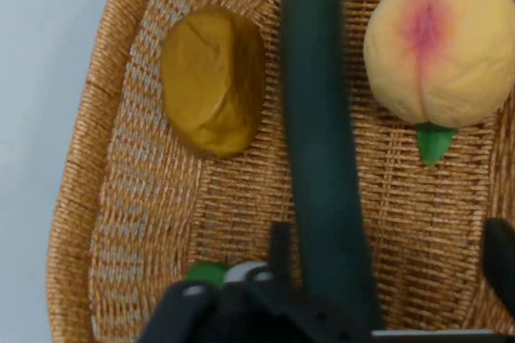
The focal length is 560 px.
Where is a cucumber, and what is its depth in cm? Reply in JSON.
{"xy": [323, 163], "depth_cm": 26.0}
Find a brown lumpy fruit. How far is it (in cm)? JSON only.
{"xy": [215, 79], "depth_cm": 31.2}
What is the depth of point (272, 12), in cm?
35.9
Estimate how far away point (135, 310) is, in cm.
33.1
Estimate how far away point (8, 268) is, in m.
0.391
